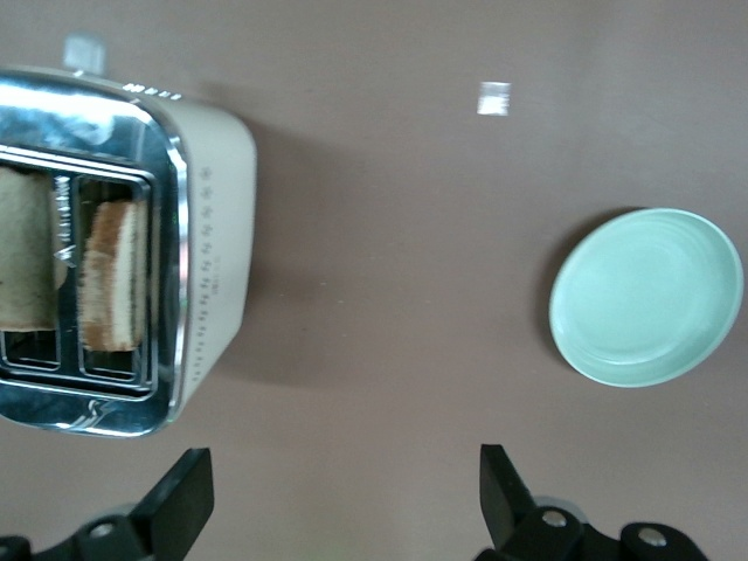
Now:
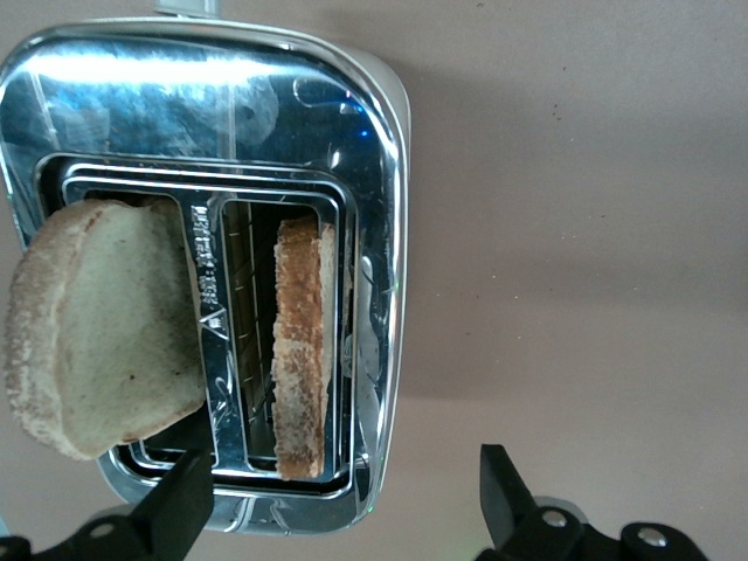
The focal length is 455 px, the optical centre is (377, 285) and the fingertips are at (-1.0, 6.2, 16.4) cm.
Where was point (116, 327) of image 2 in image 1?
out of view
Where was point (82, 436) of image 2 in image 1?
out of view
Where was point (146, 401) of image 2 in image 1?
[8, 304]
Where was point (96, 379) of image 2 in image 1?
out of view
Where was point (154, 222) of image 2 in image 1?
[36, 188]
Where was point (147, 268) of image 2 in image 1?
[24, 215]
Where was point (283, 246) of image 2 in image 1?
[107, 203]
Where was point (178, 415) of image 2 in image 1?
[34, 326]
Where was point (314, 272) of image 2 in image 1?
[119, 217]
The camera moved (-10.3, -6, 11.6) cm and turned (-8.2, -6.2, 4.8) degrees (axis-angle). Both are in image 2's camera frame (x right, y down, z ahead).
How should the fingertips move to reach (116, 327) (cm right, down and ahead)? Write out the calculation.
Match in image 1: out of view, so can't triangulate
Estimated depth ≈ 16.8 cm
Right of the camera ≈ -9.8 cm
Down from the camera ≈ 1.6 cm
Offset = (right, down, depth) - fingertips = (-9.8, 1.6, 16.8) - (-1.0, 6.2, 16.4) = (-8.8, -4.6, 0.4) cm
Between the fingers? no
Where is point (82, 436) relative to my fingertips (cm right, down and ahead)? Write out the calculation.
Match in image 1: out of view, so can't triangulate
Estimated depth ≈ 15.9 cm
Right of the camera ≈ -10.5 cm
Down from the camera ≈ 5.4 cm
Offset = (right, down, depth) - fingertips = (-10.5, 5.4, 15.9) - (-1.0, 6.2, 16.4) = (-9.5, -0.8, -0.5) cm
Between the fingers? no
